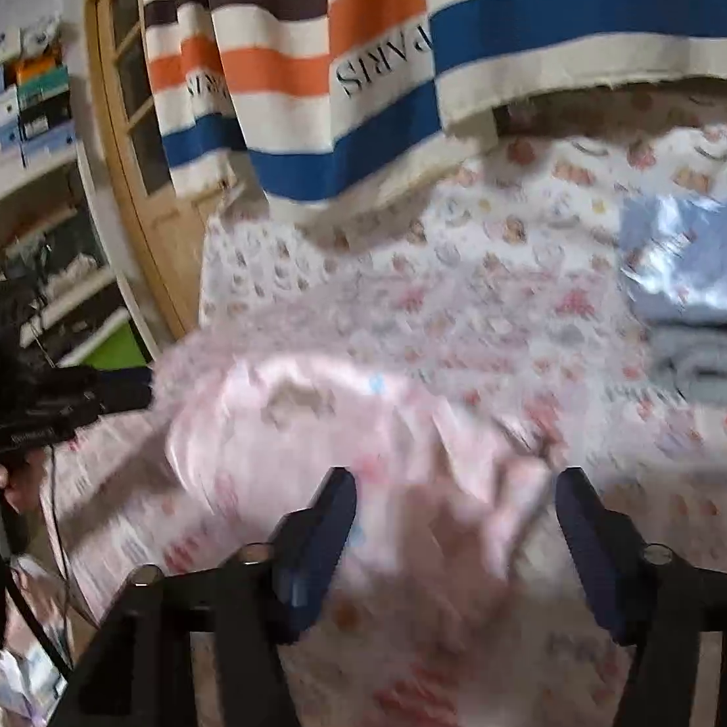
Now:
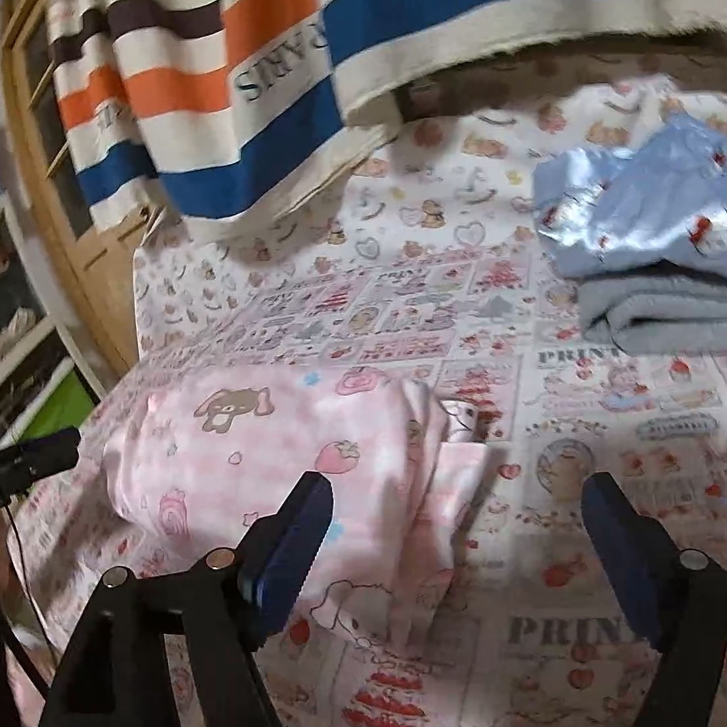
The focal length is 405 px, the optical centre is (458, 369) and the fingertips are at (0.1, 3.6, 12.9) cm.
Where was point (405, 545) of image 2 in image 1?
[459, 552]
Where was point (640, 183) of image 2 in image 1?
[723, 240]
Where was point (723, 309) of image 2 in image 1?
out of view
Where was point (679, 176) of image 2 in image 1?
out of view
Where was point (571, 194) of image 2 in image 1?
[657, 240]
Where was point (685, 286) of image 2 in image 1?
out of view
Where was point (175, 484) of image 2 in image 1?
[235, 458]
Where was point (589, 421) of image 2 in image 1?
[645, 461]
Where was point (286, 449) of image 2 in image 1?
[351, 439]
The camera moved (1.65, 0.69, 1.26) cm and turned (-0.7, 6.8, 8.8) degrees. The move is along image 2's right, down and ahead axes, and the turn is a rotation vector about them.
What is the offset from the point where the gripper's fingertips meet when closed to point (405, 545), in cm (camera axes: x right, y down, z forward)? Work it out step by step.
In image 1: (459, 552)
Lens distortion: too large to triangulate
Depth by eye ≈ 15.9 cm
Right of the camera ≈ -2.2 cm
Down from the camera ≈ 7.4 cm
Offset = (right, down, depth) − fingertips = (-2.2, 7.4, 15.9) − (0.1, 3.6, 12.9) = (-2.3, 3.8, 3.0) cm
If I closed now, would that point be between the fingertips? no
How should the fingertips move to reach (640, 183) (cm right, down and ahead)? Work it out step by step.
In image 1: (723, 240)
Lens distortion: too large to triangulate
Depth by eye ≈ 21.1 cm
Right of the camera ≈ 11.2 cm
Down from the camera ≈ -11.4 cm
Offset = (right, down, depth) − fingertips = (11.2, -11.4, 21.1) − (0.1, 3.6, 12.9) = (11.1, -15.0, 8.2) cm
If I closed now, would that point be between the fingertips? no
